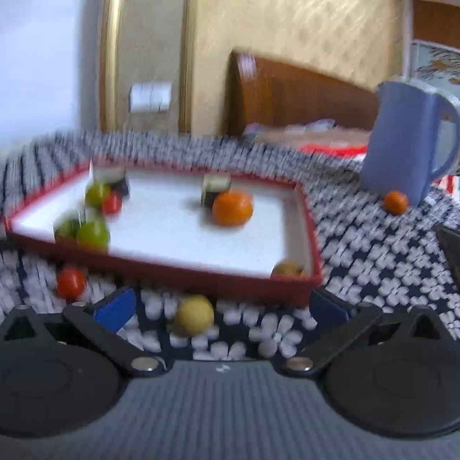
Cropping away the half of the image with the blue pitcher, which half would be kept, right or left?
Left
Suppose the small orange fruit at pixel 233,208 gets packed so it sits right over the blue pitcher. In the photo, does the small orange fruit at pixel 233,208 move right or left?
Right
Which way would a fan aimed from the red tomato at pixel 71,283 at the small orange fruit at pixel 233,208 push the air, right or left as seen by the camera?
Right
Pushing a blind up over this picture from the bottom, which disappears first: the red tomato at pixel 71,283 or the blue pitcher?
The red tomato
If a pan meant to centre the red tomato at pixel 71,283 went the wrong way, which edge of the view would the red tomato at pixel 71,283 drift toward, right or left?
Left
